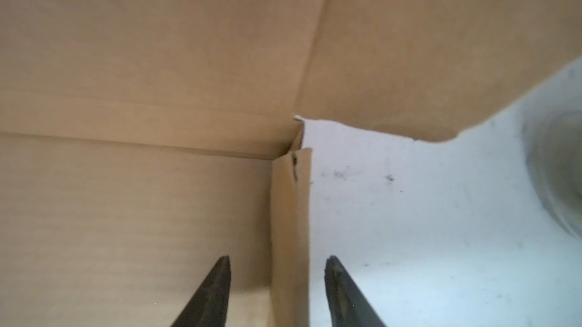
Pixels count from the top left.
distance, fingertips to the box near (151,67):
0.087 metres
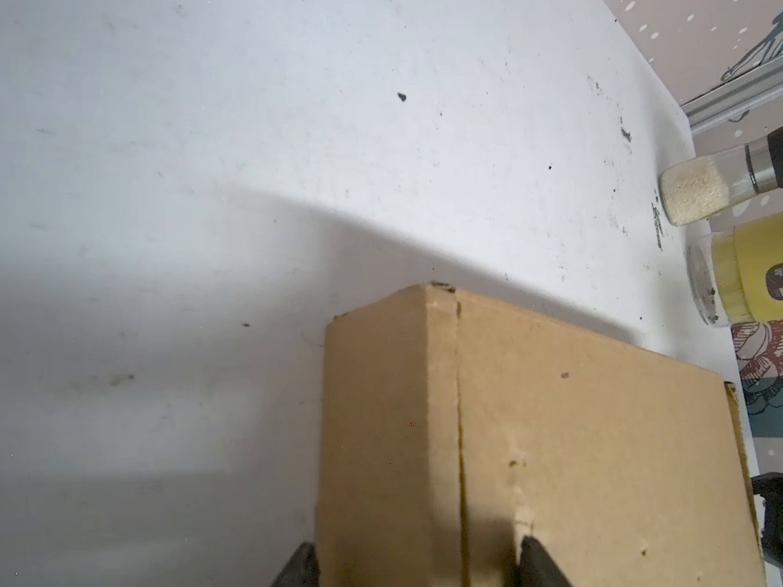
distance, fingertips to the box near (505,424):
0.039 metres
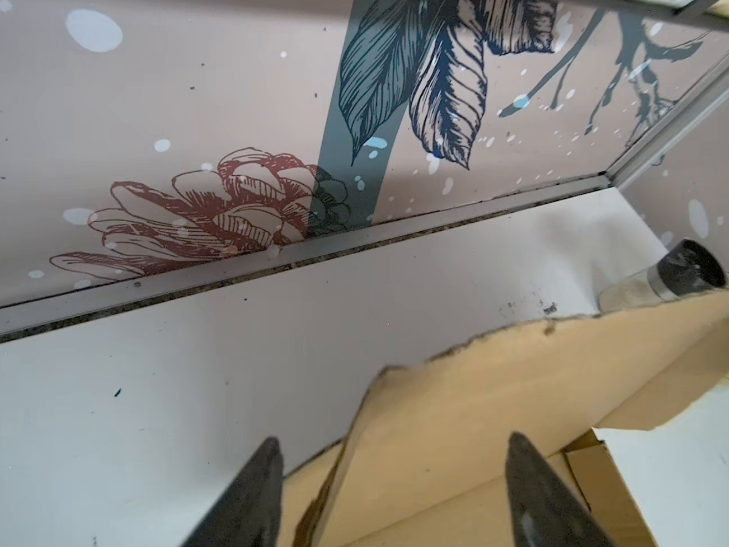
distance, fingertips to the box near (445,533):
0.284 metres
